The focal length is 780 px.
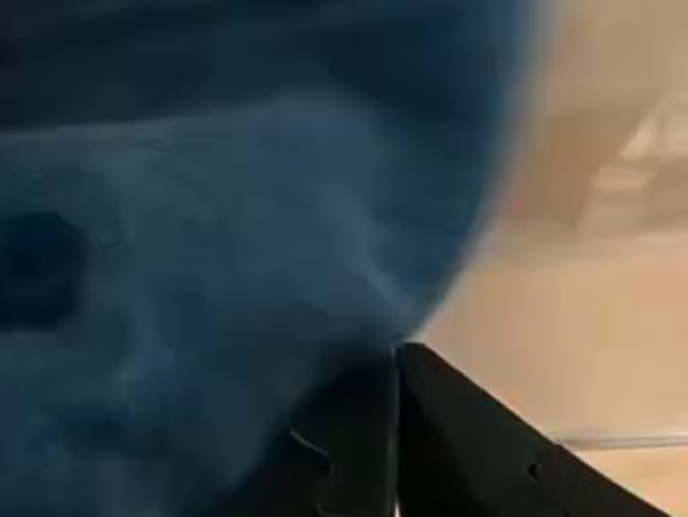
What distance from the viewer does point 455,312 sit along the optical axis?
20.9cm

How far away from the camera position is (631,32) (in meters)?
0.184

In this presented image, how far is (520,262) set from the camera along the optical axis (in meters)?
0.202

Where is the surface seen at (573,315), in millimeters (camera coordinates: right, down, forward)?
(59, 15, 203)

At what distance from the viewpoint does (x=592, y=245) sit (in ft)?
0.648

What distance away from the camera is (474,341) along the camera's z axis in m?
0.210

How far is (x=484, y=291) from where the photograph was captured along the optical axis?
206 millimetres

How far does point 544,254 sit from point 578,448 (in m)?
0.054

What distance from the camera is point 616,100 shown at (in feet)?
0.617

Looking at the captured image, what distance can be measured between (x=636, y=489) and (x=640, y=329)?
4.5 cm

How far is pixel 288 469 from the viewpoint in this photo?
0.070 m

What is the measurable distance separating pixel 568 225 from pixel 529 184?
0.56 inches

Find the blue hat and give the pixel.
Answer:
(15,242)

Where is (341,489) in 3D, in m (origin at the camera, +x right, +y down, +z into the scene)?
(0.000, 0.020, 0.066)
